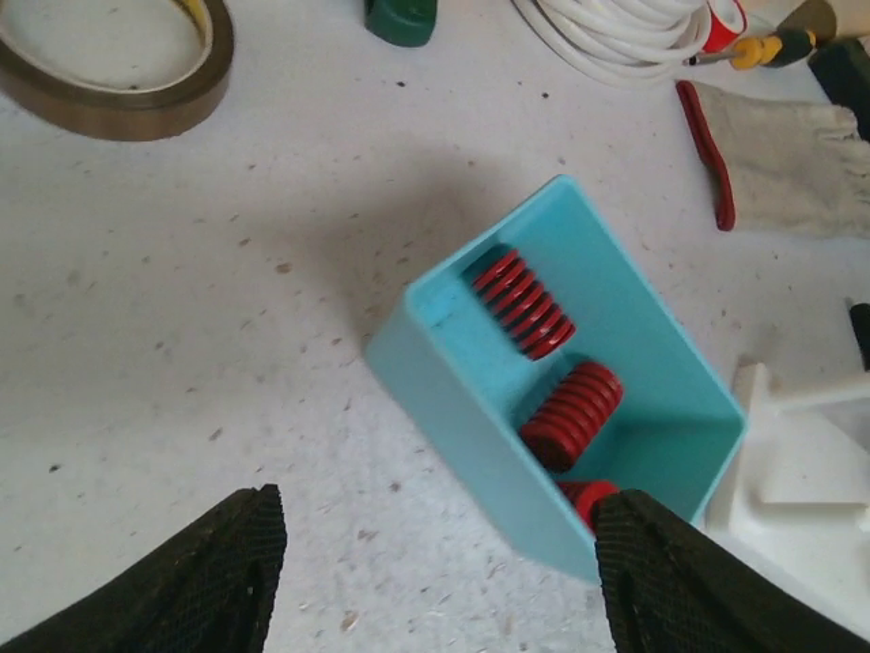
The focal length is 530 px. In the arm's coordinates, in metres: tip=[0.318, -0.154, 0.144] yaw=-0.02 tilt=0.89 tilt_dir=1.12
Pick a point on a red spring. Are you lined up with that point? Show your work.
Red spring: pixel (509, 289)
Spot straight below the gripper: (294, 520)
Offset right in the image ≈ 0.089 m
Offset up in the image ≈ 0.107 m
Image right, in the arm's axes = (cos(yaw), sin(yaw)) = (cos(-0.02), sin(-0.02)) = (1.000, -0.020)
Image up, in the arm's axes = (-sin(yaw), cos(yaw)) = (0.020, 1.000)
Move = offset right × image right + offset up × image up = 0.089 × (1.000, -0.020) + 0.107 × (0.020, 1.000) = (0.091, 0.105) m
Goal = tip + move = (0.318, -0.154) + (0.091, 0.105) = (0.409, -0.049) m
Length of the move = √(0.091² + 0.105²) = 0.139 m
Lined up (within 0.02 m)? 0.139 ≥ 0.02, so no
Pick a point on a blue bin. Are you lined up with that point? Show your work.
Blue bin: pixel (442, 357)
Spot straight below the gripper: (294, 520)
Offset right in the image ≈ 0.032 m
Offset up in the image ≈ 0.053 m
Image right, in the arm's axes = (cos(yaw), sin(yaw)) = (cos(-0.02), sin(-0.02)) = (1.000, -0.020)
Image up, in the arm's axes = (-sin(yaw), cos(yaw)) = (0.020, 1.000)
Move = offset right × image right + offset up × image up = 0.032 × (1.000, -0.020) + 0.053 × (0.020, 1.000) = (0.033, 0.052) m
Goal = tip + move = (0.318, -0.154) + (0.033, 0.052) = (0.351, -0.102) m
Length of the move = √(0.033² + 0.052²) = 0.062 m
Lined up (within 0.02 m)? 0.062 ≥ 0.02, so no
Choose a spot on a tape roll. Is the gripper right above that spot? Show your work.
Tape roll: pixel (83, 108)
Spot straight below the gripper: (294, 520)
Offset right in the image ≈ -0.098 m
Offset up in the image ≈ 0.149 m
Image right, in the arm's axes = (cos(yaw), sin(yaw)) = (cos(-0.02), sin(-0.02)) = (1.000, -0.020)
Image up, in the arm's axes = (-sin(yaw), cos(yaw)) = (0.020, 1.000)
Move = offset right × image right + offset up × image up = -0.098 × (1.000, -0.020) + 0.149 × (0.020, 1.000) = (-0.095, 0.151) m
Goal = tip + move = (0.318, -0.154) + (-0.095, 0.151) = (0.223, -0.003) m
Length of the move = √((-0.095)² + 0.151²) = 0.178 m
Lined up (within 0.02 m)? 0.178 ≥ 0.02, so no
